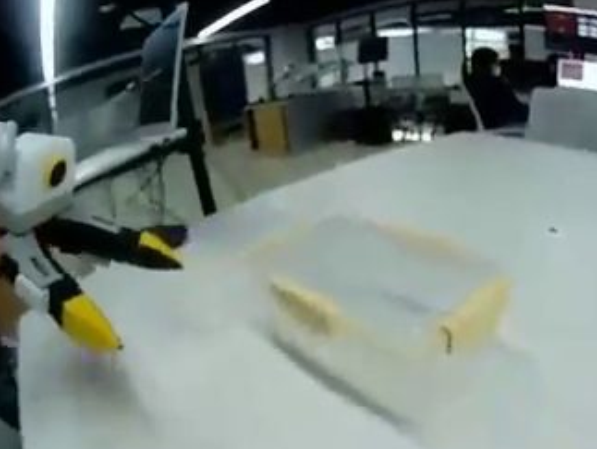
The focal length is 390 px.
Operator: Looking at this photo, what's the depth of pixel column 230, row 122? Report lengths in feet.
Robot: 18.0
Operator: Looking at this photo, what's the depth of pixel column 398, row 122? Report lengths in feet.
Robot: 16.0
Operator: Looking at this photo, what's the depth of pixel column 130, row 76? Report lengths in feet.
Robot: 16.2
